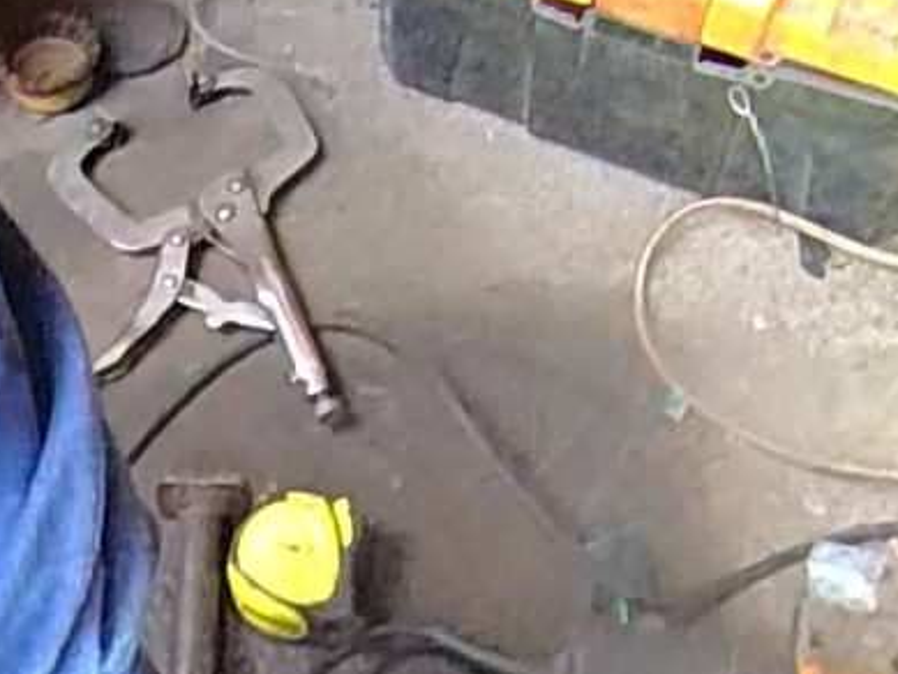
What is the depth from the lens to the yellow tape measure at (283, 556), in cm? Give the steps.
Edges: (292, 489), (291, 642)
Real size across the line of sight ≈ 7.5 cm
Apparent size = √((292 - 291)² + (642 - 489)²) = 153 px
Focal length ≈ 1360 px
Depth = focal length · real size / apparent size = 1360 · 7.5 / 153 = 66.7 cm
